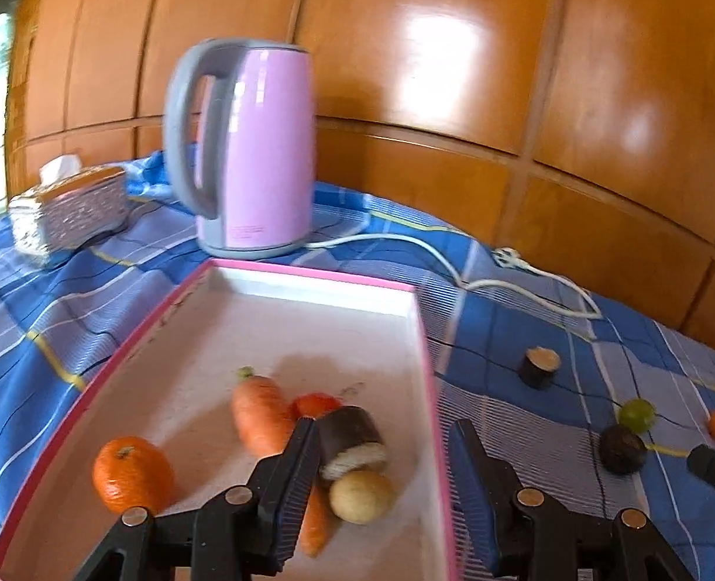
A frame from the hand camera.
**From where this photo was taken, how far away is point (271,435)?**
Around 15.6 centimeters

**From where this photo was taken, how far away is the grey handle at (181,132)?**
Around 27.7 centimeters

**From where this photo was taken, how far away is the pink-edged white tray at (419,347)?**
Around 23.7 centimeters

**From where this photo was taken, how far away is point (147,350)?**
Around 21.3 centimeters

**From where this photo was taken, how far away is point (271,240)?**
Around 38.8 centimeters

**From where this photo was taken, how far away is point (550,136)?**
Around 43.3 centimeters

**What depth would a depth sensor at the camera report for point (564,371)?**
Around 29.2 centimeters

